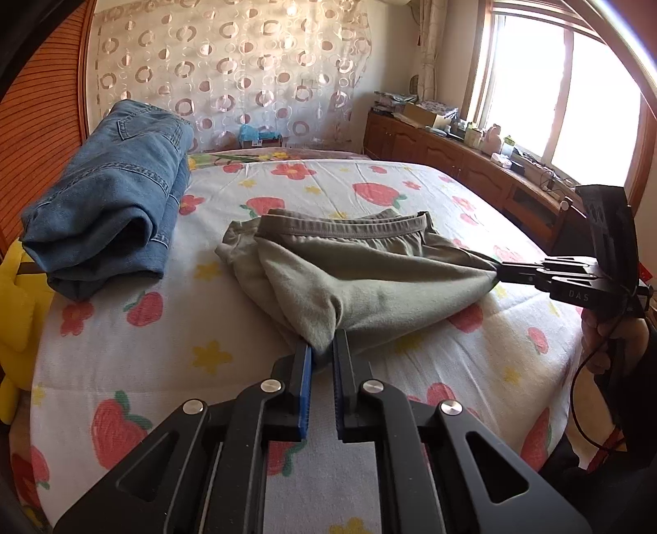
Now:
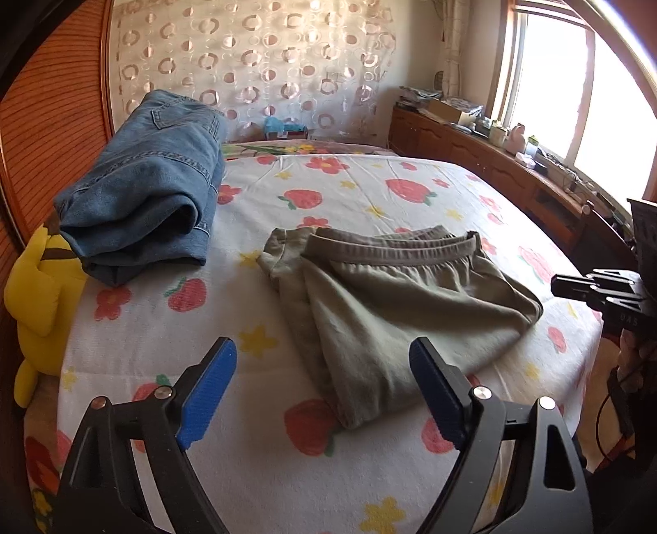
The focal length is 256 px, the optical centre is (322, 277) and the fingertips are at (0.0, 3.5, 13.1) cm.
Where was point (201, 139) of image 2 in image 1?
[160, 149]
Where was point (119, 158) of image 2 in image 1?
[81, 171]
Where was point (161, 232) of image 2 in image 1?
[116, 246]
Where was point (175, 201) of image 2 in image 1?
[128, 214]
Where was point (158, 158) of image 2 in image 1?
[114, 170]
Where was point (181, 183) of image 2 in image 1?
[134, 195]
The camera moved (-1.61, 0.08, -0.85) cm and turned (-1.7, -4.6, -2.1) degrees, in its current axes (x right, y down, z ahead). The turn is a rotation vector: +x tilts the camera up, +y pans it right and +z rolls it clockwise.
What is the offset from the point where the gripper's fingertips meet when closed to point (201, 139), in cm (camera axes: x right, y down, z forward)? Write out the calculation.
Same point in image 1: (160, 149)
Lens distortion: too large to triangulate
Depth ≈ 19.3 cm
Right of the camera ≈ -11.3 cm
Down from the camera ≈ -12.9 cm
From the fingertips = (right, down, depth) − fingertips = (-11.3, -12.9, 19.3) − (0.0, 3.5, 13.1) = (-11.3, -16.4, 6.2) cm
If I closed now, would that point be between the fingertips? no
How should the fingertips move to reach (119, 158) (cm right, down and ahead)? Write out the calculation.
Same point in image 1: (81, 171)
Lens distortion: too large to triangulate
Depth ≈ 13.6 cm
Right of the camera ≈ -16.0 cm
Down from the camera ≈ -9.4 cm
From the fingertips = (right, down, depth) − fingertips = (-16.0, -9.4, 13.6) − (0.0, 3.5, 13.1) = (-16.0, -12.9, 0.5) cm
If I closed now, would that point be between the fingertips? no
